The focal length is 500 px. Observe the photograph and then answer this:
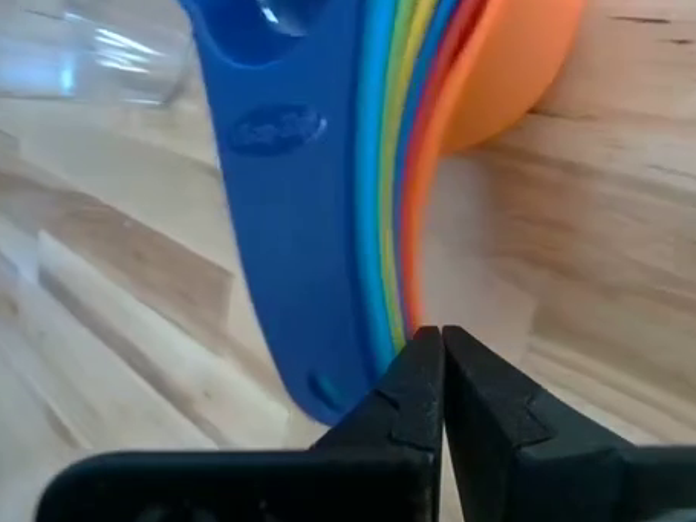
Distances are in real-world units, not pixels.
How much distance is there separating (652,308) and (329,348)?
80 mm

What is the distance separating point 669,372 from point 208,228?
198 millimetres

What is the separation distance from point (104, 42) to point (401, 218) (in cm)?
27.8

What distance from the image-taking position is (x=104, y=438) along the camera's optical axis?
1.114 ft

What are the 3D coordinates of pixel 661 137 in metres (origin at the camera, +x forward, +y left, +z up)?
(0.112, -0.076, 0.030)

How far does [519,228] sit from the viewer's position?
13.9 centimetres

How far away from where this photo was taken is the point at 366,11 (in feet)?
0.282

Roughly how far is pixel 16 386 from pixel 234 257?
340mm

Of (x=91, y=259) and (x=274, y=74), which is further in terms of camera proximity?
(x=91, y=259)

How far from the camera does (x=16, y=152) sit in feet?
1.356

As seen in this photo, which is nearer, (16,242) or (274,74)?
(274,74)

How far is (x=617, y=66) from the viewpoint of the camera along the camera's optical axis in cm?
11.8

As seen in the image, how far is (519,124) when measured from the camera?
137mm

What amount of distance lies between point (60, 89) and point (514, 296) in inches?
13.36

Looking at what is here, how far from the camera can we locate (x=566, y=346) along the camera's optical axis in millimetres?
131

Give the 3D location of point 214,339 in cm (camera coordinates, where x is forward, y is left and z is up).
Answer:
(24.6, 6.3, -3.8)

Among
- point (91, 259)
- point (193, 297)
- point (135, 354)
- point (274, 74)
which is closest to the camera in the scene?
point (274, 74)

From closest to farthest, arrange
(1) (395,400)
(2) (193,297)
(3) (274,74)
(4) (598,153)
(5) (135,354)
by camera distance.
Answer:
1. (1) (395,400)
2. (3) (274,74)
3. (4) (598,153)
4. (2) (193,297)
5. (5) (135,354)

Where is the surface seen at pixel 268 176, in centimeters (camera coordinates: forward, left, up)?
(11.0, 1.7, 1.8)

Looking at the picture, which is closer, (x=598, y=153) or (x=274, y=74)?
(x=274, y=74)

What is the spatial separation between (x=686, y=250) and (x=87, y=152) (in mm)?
331

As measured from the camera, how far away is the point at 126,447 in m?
0.318

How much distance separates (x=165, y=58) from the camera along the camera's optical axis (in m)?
0.258
